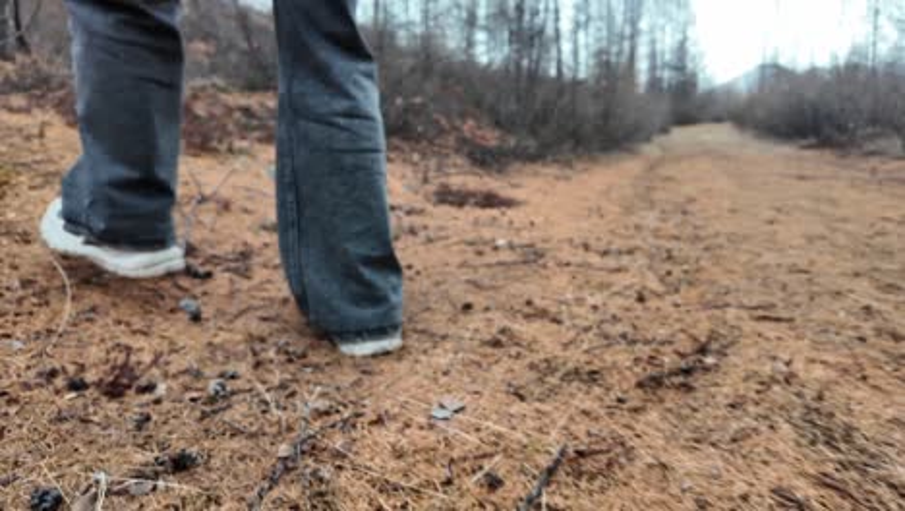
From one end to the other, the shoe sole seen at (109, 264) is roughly 26 centimeters.
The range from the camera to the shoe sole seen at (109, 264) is 119 centimeters.
